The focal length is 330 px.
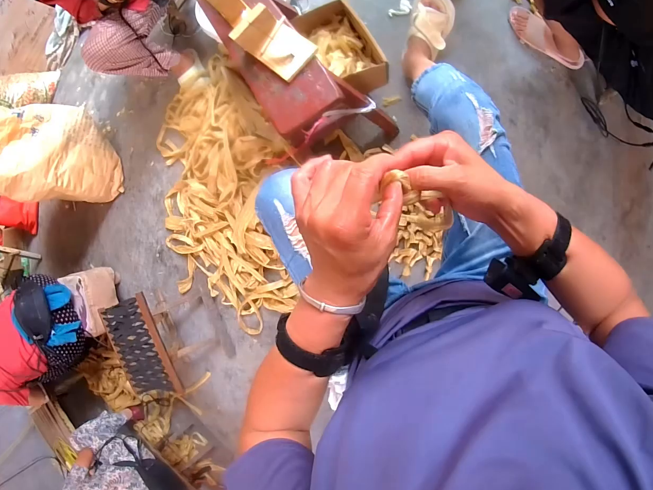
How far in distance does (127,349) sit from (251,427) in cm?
77.8

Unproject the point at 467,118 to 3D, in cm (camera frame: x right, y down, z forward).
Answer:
(20.0, -17.8, 40.8)

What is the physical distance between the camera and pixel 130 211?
46.36 inches

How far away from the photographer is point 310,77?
46.6 centimetres

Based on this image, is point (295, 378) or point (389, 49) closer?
point (295, 378)

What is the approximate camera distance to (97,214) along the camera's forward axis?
124.9 cm

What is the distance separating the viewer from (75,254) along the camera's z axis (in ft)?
4.51

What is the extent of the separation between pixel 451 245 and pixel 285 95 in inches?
14.11

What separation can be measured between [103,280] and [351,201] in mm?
1285

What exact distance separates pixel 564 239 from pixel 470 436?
0.21 m

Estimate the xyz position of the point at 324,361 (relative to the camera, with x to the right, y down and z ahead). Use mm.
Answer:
(-1, 109, 292)

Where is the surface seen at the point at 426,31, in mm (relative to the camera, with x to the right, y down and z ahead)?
(254, -532, 660)

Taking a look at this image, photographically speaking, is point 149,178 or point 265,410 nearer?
point 265,410

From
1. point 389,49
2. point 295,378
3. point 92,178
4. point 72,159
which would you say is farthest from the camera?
point 92,178

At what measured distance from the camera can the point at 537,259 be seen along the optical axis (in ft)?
0.89

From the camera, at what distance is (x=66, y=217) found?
1.35m

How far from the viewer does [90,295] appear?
3.252 ft

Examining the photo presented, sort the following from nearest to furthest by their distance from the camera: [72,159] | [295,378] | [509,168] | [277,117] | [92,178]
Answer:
[295,378] < [509,168] < [277,117] < [72,159] < [92,178]

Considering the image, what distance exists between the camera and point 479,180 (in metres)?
0.26

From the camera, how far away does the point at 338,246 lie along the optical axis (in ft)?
0.75

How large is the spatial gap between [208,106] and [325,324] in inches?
34.12

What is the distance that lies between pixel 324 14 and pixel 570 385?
825 millimetres
